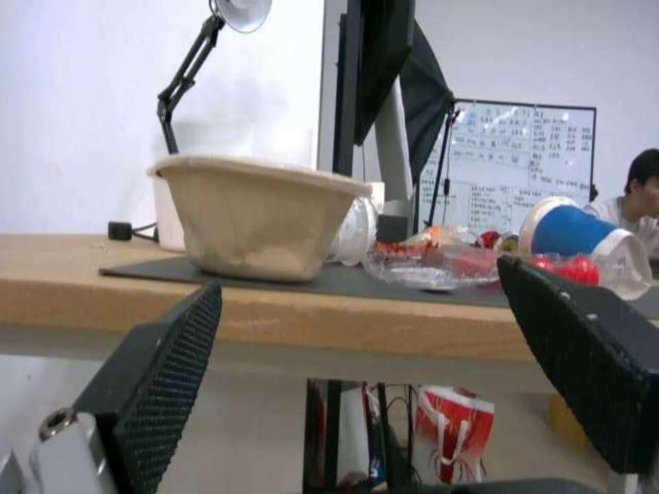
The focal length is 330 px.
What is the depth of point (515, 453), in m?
1.663
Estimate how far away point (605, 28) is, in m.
2.597
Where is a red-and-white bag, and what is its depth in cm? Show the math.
Position in the image: (454, 419)
Edges: (414, 433), (488, 440)
Size in pixels = √((488 - 414)² + (440 - 433)²) = 74 px
Real size ≈ 27.9 cm
Depth = focal length · real size / size in pixels = 330 · 27.9 / 74 = 124.4 cm
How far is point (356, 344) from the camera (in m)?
0.209
